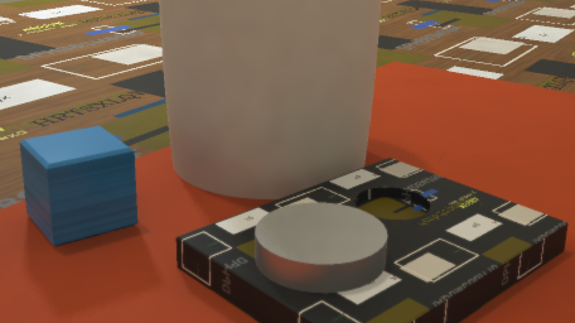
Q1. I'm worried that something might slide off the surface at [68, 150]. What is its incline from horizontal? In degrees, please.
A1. 0 degrees.

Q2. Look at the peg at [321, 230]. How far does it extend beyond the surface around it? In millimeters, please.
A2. 10 millimetres.

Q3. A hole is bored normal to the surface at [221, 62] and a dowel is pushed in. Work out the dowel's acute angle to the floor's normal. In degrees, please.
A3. 88 degrees.

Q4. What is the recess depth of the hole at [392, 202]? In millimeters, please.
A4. 5 millimetres.

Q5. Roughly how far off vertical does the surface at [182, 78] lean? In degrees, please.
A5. 2 degrees.

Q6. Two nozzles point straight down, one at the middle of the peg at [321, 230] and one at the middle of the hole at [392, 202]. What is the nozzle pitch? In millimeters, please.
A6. 53 millimetres.

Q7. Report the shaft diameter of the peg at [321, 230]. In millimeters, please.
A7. 44 millimetres.

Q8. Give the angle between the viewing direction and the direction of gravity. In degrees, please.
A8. 68 degrees.

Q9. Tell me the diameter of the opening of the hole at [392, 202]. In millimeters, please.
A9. 30 millimetres.

